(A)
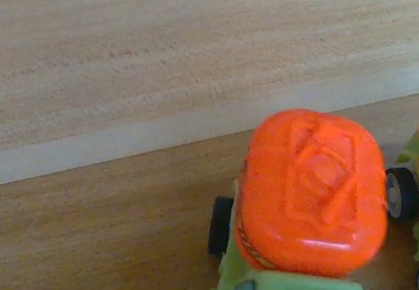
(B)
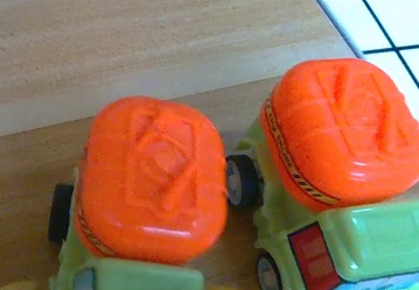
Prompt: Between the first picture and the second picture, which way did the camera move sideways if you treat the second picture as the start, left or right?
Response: left

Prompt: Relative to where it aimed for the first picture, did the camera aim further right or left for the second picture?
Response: right

